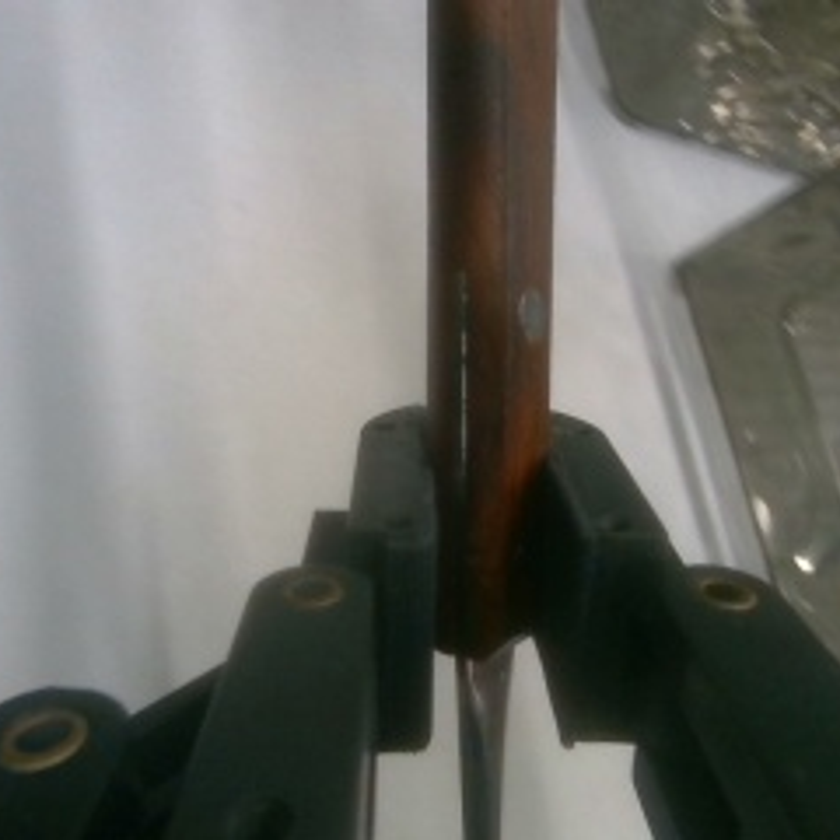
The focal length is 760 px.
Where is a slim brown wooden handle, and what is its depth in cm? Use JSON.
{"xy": [495, 36], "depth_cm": 7.6}
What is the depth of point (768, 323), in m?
0.232
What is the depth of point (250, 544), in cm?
15.1
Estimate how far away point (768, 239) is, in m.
0.232
